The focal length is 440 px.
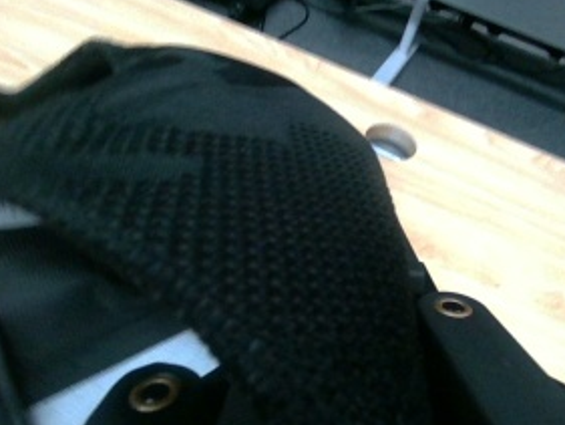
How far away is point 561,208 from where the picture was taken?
38.1 cm

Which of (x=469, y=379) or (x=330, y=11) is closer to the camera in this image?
(x=469, y=379)

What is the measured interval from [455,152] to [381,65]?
1.346 meters

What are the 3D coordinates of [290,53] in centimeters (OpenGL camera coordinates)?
(1.0, 17.3, -47.8)

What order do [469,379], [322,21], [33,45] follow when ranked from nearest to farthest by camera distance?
[469,379], [33,45], [322,21]

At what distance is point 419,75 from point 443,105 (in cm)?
17.5

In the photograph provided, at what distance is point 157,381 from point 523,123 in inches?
69.23

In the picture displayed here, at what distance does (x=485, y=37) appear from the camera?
6.172 ft

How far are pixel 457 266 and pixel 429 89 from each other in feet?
4.633

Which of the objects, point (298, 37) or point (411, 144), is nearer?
point (411, 144)

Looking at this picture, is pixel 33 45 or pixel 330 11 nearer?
pixel 33 45

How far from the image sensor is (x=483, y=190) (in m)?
0.382

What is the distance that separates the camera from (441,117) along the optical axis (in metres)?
0.443

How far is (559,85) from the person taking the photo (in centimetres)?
174.3

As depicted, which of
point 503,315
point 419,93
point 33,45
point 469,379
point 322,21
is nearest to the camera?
point 469,379

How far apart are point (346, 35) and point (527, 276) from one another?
1619 mm

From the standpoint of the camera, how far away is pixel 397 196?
1.188 ft

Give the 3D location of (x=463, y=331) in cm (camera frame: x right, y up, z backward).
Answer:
(3.0, -1.9, -7.0)

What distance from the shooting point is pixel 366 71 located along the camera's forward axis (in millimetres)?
1606

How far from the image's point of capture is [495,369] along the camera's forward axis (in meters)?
0.060

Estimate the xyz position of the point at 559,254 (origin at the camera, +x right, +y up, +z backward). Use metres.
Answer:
(0.228, -0.035, -0.346)

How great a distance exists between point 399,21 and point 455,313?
6.723ft

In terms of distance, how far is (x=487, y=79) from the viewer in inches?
66.58
